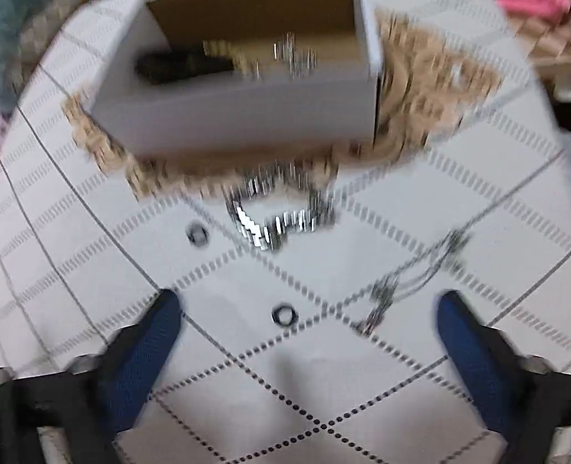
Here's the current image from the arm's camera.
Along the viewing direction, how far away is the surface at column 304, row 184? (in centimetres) 21.2 cm.
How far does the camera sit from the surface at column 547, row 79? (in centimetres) 44.2 cm.
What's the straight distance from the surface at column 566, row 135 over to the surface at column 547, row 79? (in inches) 4.9 in.
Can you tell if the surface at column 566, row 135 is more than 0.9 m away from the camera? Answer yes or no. No.
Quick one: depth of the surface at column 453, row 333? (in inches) 3.6 in.
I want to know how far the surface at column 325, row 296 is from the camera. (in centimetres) 18.9 cm.
